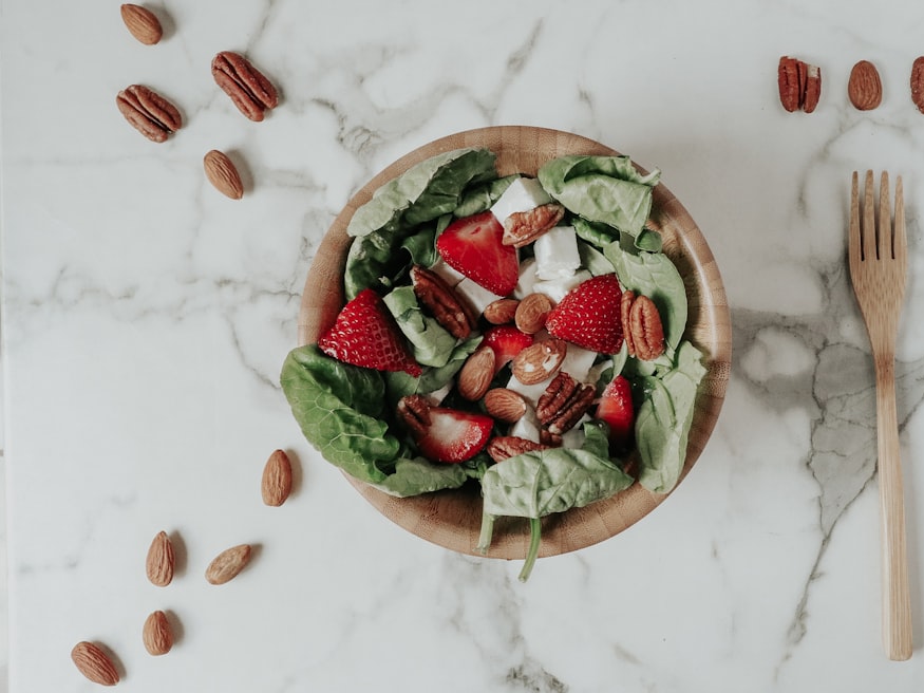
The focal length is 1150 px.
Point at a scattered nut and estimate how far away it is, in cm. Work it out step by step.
Location: (244, 85)
Opposite edges: (217, 54), (267, 109)
Apparent span = sqrt((267 - 217)**2 + (109 - 54)**2) = 74 px
Physical span ~ 3.1 cm
Distance = focal length * physical span / apparent span = 1150 * 3.1 / 74 = 48.2 cm
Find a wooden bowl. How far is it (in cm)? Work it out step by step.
Location: (700, 329)
Opposite edges: (523, 129), (548, 554)
Apparent span = sqrt((548 - 523)**2 + (554 - 129)**2) = 426 px
Physical span ~ 15.6 cm
Distance = focal length * physical span / apparent span = 1150 * 15.6 / 426 = 42.1 cm
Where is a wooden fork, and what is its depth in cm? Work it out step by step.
Location: (881, 328)
Opposite edges: (868, 171), (898, 657)
Apparent span = sqrt((898 - 868)**2 + (657 - 171)**2) = 487 px
Physical span ~ 20.2 cm
Distance = focal length * physical span / apparent span = 1150 * 20.2 / 487 = 47.7 cm
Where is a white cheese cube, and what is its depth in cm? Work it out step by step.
Location: (520, 198)
Opposite edges: (491, 212), (542, 187)
Apparent span = sqrt((542 - 491)**2 + (212 - 187)**2) = 57 px
Physical span ~ 2.1 cm
Distance = focal length * physical span / apparent span = 1150 * 2.1 / 57 = 42.4 cm
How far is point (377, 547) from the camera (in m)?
0.481
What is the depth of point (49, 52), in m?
0.485
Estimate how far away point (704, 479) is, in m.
0.481
